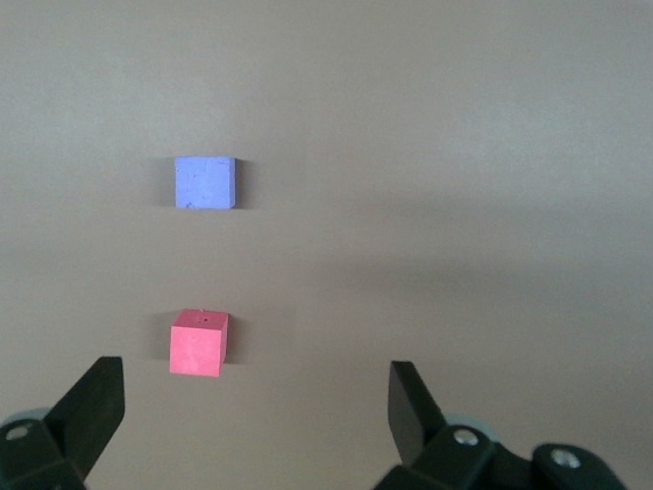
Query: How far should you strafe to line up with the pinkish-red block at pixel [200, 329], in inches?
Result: left: 3.6 inches
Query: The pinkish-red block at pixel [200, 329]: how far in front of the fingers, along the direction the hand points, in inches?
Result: 14.2 inches
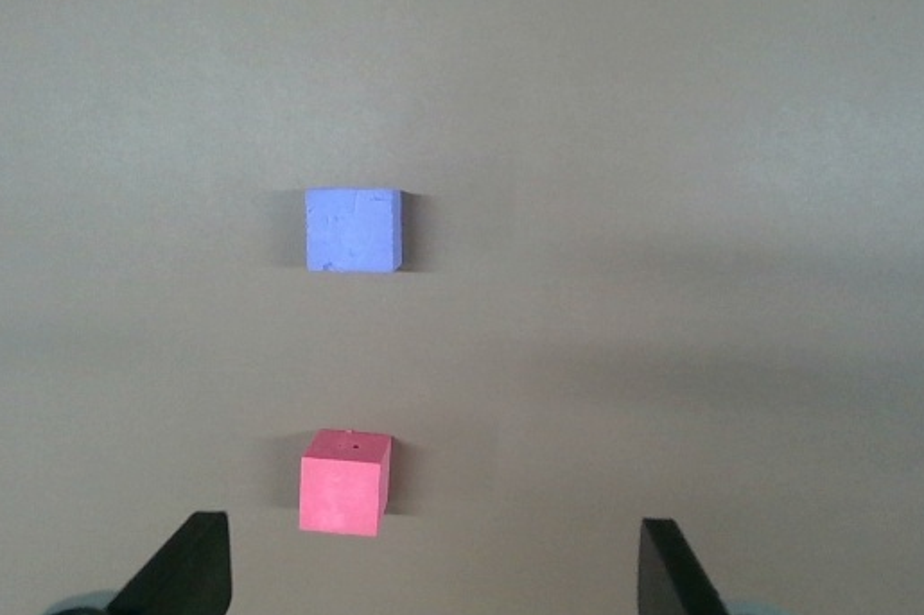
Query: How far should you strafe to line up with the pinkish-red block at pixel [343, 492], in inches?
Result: left: 3.6 inches
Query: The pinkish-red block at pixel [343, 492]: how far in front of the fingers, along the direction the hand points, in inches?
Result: 13.8 inches
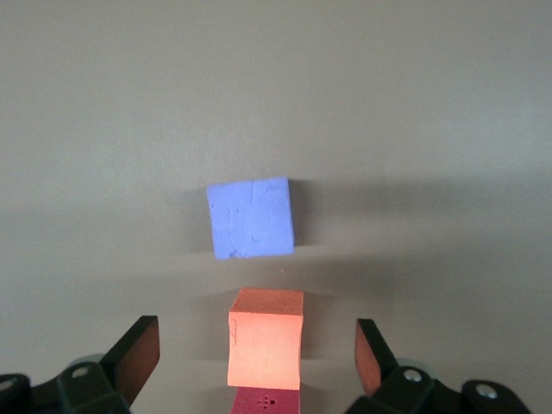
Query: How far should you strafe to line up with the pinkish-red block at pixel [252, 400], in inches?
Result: left: 0.6 inches
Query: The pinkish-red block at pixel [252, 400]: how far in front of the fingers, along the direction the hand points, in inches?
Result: 5.2 inches
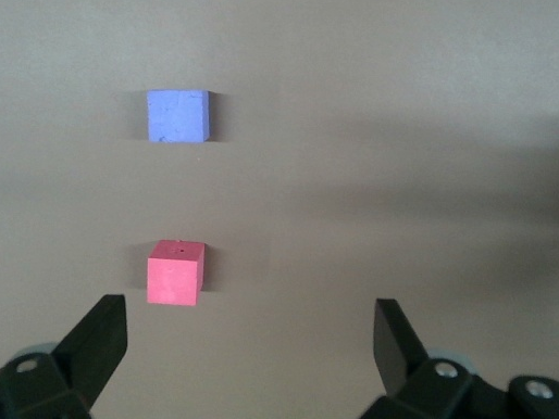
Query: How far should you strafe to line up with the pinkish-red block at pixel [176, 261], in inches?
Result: left: 4.4 inches
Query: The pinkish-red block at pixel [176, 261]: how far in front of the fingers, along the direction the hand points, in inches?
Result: 13.3 inches
